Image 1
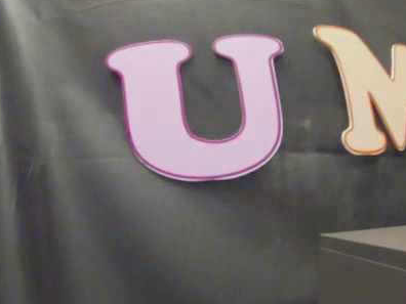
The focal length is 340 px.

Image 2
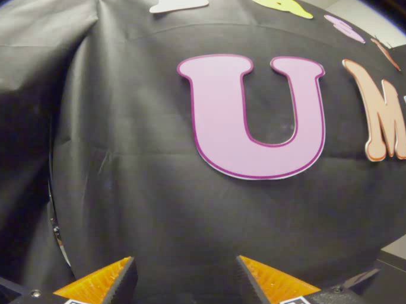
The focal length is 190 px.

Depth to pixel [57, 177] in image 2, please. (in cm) 28.3 cm
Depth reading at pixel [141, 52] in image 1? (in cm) 40.4 cm
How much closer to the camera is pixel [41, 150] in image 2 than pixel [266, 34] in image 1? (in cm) 16.5 cm
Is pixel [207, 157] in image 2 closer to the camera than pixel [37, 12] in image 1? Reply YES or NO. YES
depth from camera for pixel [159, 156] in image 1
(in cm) 37.5 cm
